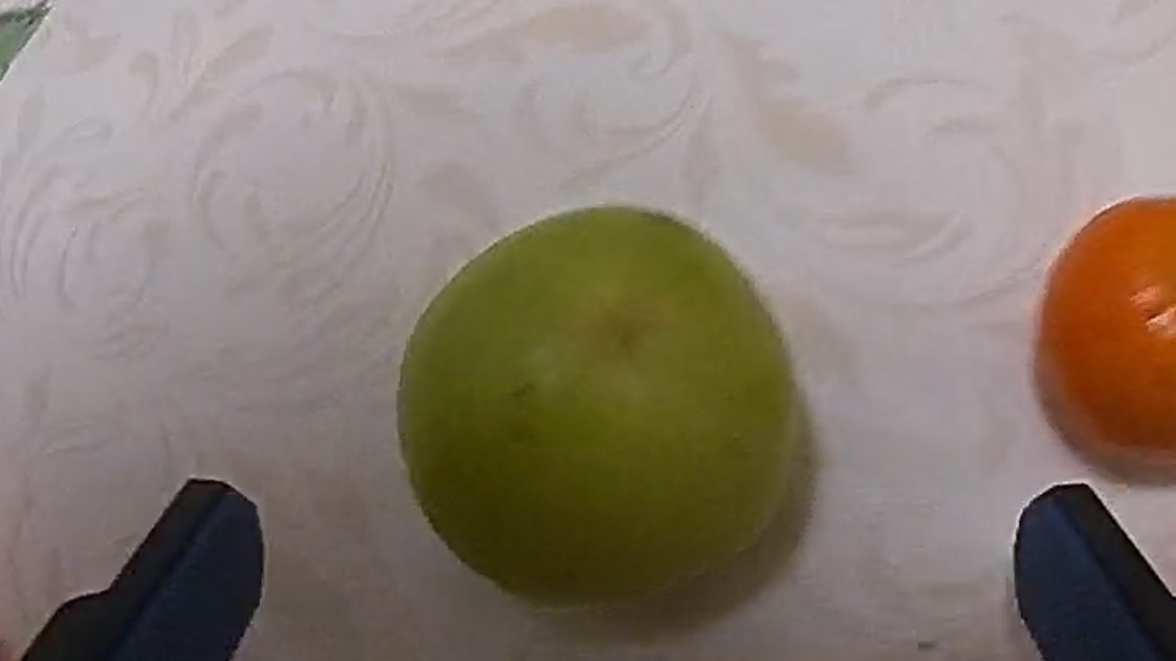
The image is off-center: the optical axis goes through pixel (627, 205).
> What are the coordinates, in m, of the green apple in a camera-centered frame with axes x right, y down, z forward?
(-0.004, 0.019, 0.108)
